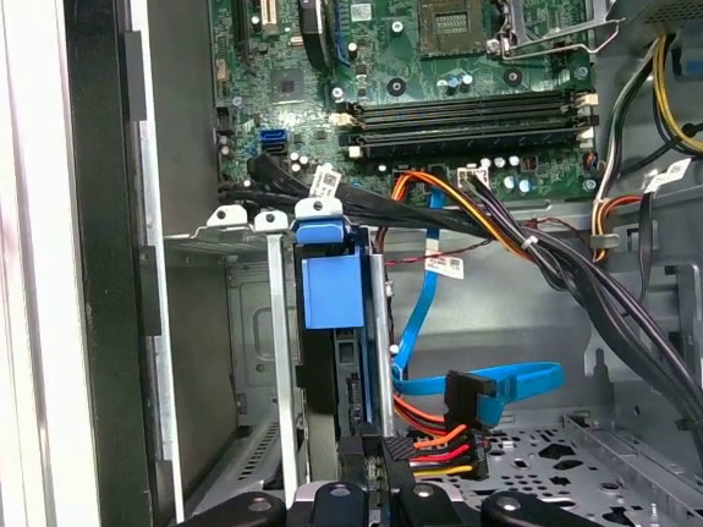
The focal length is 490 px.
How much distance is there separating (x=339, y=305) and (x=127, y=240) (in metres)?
0.077

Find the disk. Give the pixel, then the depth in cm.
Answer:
(324, 287), 17.8 cm

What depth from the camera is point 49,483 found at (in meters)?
0.343

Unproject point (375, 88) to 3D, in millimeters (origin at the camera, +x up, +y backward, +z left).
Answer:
(114, -320, -16)

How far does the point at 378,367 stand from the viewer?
0.188 meters

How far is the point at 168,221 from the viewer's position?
210mm

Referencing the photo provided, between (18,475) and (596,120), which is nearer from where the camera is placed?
(596,120)

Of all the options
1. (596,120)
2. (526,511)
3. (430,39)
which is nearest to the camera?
(526,511)

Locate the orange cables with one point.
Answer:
[437,445]

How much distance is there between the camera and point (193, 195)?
0.250m

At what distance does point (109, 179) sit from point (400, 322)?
0.217 metres

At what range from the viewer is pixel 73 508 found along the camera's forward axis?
342 mm

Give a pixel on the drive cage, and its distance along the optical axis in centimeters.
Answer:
(229,231), 18.7 centimeters

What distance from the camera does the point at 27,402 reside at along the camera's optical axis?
344 millimetres

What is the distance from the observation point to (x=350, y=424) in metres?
0.182

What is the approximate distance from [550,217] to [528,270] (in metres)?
0.039

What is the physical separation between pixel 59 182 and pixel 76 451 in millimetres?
196

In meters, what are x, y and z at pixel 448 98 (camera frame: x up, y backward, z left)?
(0.107, -0.318, -0.063)

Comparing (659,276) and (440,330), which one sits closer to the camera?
(659,276)

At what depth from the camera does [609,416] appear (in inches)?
12.59
